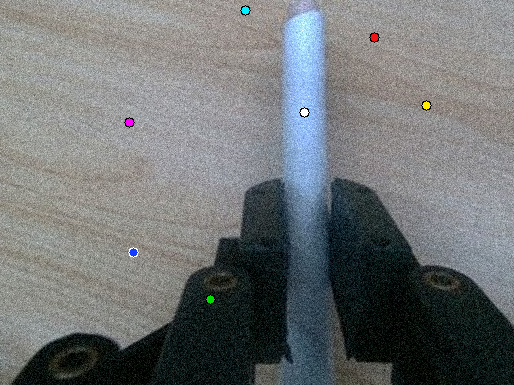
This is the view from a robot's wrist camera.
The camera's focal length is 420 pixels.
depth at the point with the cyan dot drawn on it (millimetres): 163
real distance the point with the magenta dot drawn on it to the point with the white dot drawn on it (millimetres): 73
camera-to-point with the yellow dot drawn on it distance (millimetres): 141
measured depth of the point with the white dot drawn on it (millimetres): 105
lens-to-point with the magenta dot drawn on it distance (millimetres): 150
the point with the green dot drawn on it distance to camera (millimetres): 68
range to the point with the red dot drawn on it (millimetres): 152
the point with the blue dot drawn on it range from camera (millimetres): 133
